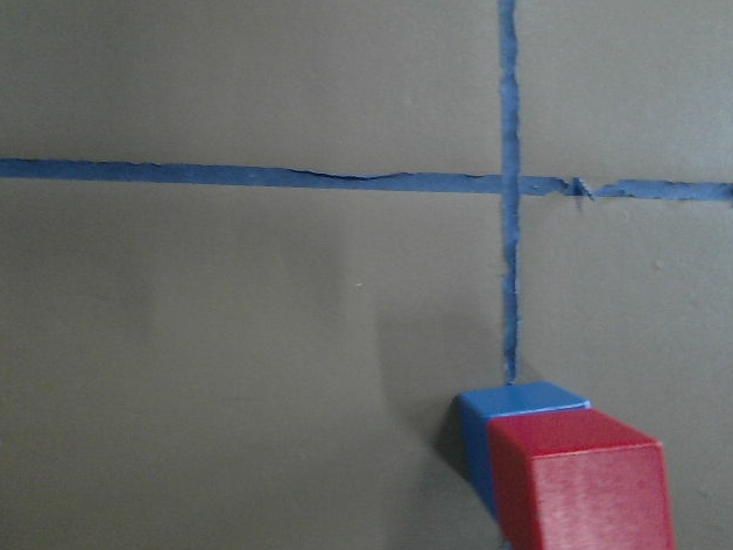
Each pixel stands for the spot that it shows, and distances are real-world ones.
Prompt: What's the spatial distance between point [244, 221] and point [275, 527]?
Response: They're about 15.7 cm apart.

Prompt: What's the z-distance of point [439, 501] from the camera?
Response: It's about 28.2 cm away.

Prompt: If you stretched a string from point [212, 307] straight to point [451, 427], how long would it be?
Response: Estimated: 13.8 cm.

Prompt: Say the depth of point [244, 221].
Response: It's 27.7 cm away.

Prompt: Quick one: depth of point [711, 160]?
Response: Looks like 29.4 cm.

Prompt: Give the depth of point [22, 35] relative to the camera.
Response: Point [22, 35] sits about 27.1 cm away.

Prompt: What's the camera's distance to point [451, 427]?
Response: Maybe 28.3 cm.

